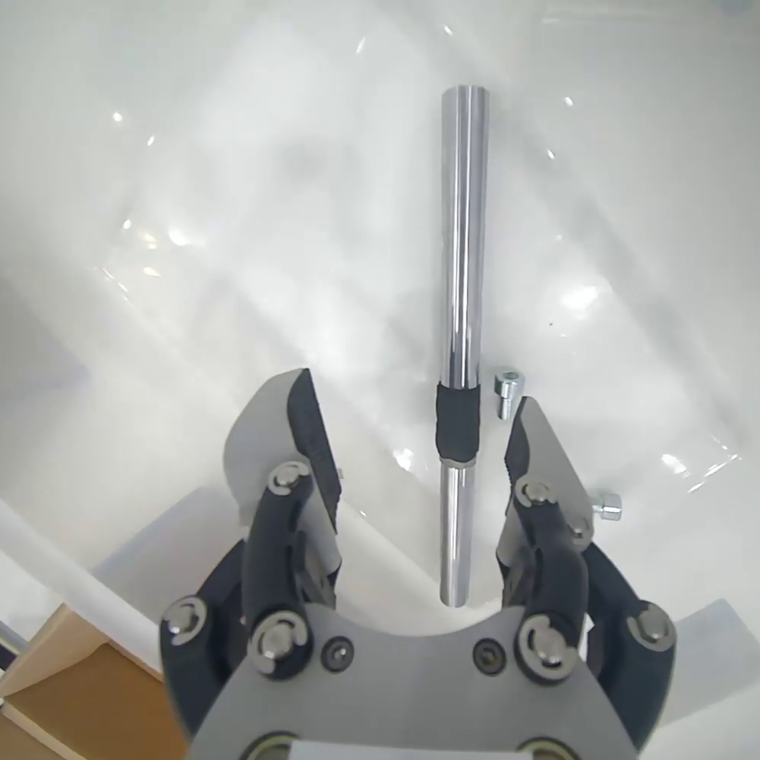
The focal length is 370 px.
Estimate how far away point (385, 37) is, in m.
0.11
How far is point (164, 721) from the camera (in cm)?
26.5
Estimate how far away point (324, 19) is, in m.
0.11
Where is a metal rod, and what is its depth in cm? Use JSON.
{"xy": [463, 250], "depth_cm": 12.7}
